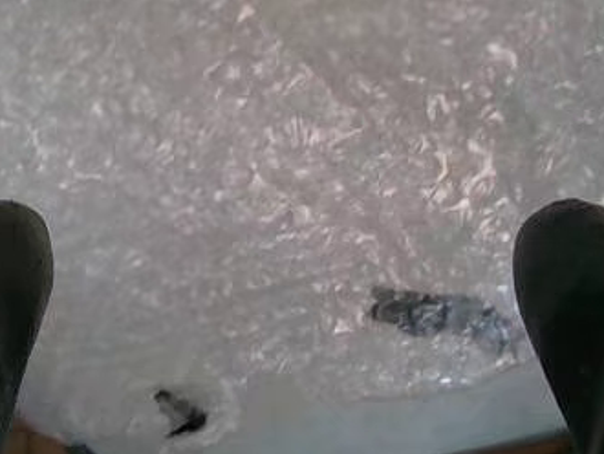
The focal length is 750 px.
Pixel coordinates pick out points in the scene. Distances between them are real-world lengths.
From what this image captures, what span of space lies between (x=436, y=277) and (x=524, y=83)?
6.5cm

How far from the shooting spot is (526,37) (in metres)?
0.18

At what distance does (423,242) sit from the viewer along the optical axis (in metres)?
0.22

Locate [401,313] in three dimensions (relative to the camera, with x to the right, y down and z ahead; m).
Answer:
(0.031, 0.028, 0.241)

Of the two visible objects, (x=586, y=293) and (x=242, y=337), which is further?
(x=242, y=337)

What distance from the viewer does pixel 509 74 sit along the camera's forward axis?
189 mm

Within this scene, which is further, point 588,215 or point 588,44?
point 588,44

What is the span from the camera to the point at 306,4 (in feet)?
0.57

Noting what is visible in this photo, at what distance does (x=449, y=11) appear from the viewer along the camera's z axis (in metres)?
0.18

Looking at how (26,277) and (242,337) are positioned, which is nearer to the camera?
(26,277)

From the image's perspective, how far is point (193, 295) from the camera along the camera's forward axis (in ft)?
0.76

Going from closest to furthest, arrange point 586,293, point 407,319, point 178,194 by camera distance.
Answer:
point 586,293 → point 178,194 → point 407,319

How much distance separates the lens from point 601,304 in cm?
8.3

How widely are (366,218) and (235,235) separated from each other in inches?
1.49

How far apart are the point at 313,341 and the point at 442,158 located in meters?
0.08

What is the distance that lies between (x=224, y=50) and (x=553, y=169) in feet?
0.31

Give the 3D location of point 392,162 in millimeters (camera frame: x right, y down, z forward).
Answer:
(24, -18, 202)

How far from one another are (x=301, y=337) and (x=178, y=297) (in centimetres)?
4.4

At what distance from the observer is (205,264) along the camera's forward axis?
22.2 centimetres

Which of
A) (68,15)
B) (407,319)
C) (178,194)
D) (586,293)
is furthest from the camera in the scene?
(407,319)

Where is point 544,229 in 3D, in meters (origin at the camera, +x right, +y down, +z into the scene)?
(0.032, 0.000, 0.101)

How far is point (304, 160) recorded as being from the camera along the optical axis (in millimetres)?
199

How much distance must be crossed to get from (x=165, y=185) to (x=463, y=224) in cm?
8.5
